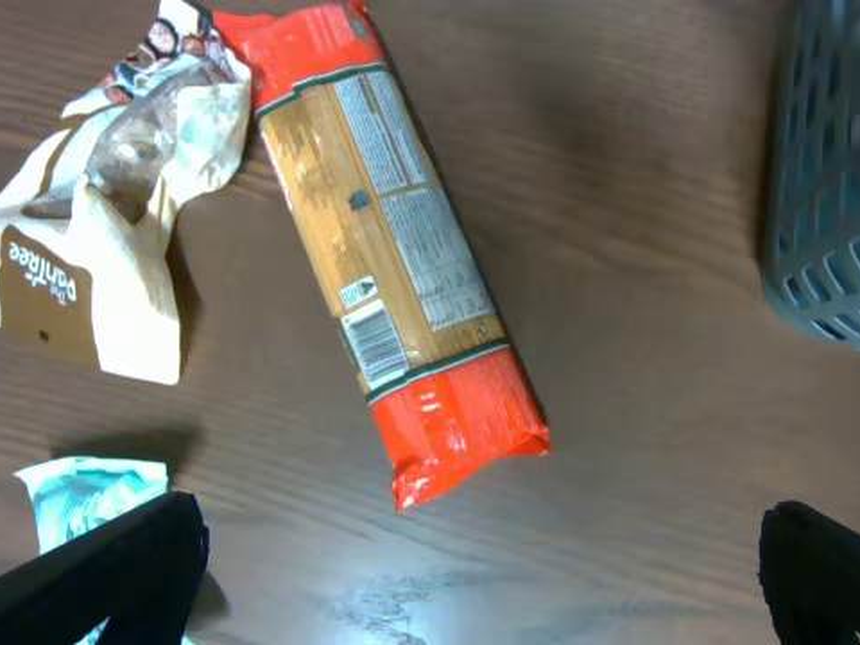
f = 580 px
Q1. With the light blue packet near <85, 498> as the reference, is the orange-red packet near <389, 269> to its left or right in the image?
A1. Right.

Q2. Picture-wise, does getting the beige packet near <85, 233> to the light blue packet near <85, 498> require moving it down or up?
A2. Down.

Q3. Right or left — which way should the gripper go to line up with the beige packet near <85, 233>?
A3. Left.

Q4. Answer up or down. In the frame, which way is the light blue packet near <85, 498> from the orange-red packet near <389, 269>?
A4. Down.

